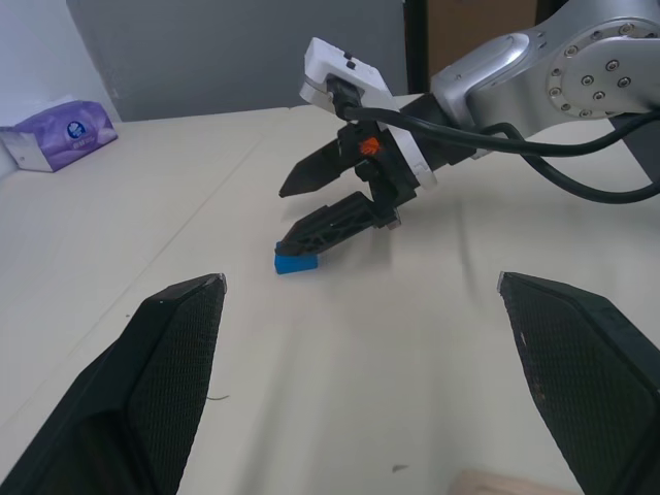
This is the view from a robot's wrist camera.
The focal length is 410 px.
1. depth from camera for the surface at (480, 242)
Approximately 298 millimetres.
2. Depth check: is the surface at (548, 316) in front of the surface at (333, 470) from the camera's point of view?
Yes.
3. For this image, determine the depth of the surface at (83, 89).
Looks like 786 millimetres.
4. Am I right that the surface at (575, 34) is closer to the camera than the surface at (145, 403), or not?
No.
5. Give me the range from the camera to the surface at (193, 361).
It's about 80 millimetres away.
